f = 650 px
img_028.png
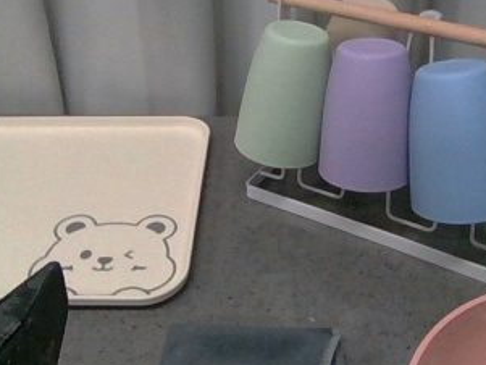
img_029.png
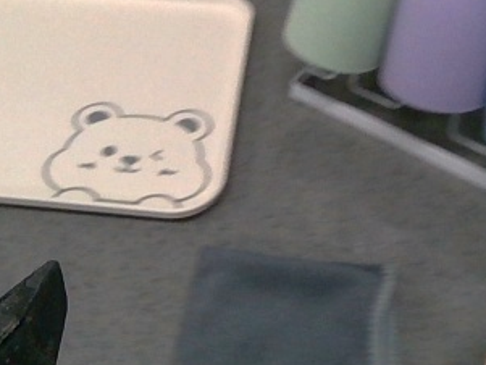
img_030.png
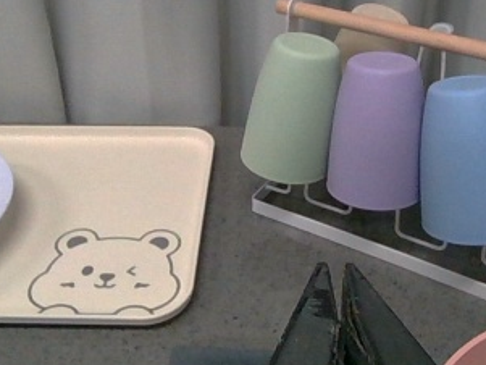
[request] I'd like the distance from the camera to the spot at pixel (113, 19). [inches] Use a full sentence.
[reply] In this image, the depth of the spot at pixel (113, 19) is roughly 25.7 inches.
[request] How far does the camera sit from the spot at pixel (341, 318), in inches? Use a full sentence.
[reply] In camera coordinates, the spot at pixel (341, 318) has a depth of 3.4 inches.
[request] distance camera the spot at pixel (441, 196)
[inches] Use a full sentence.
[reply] The depth of the spot at pixel (441, 196) is 17.8 inches.
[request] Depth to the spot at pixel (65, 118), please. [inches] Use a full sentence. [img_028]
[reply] The camera is separated from the spot at pixel (65, 118) by 28.3 inches.
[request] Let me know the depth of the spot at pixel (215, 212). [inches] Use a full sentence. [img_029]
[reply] The camera sees the spot at pixel (215, 212) at a depth of 16.3 inches.
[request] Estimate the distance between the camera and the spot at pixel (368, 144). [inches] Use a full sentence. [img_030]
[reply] The camera is separated from the spot at pixel (368, 144) by 18.5 inches.
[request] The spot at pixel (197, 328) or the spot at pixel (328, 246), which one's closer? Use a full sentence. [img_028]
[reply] Of the spot at pixel (328, 246) and the spot at pixel (197, 328), the lower depth value goes to the spot at pixel (197, 328).
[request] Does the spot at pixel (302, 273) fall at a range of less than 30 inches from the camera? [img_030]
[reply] yep
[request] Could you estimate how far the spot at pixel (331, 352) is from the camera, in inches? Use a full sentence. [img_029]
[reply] The spot at pixel (331, 352) sits 13.2 inches from the camera.
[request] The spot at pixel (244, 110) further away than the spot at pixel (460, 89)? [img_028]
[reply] yep
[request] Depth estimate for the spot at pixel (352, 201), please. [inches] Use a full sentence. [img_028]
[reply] The distance from the camera to the spot at pixel (352, 201) is 22.6 inches.
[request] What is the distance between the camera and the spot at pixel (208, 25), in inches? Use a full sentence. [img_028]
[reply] The spot at pixel (208, 25) has a depth from the camera of 27.1 inches.
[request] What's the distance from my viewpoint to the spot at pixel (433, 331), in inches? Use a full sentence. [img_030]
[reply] The spot at pixel (433, 331) has a depth from the camera of 18.4 inches.
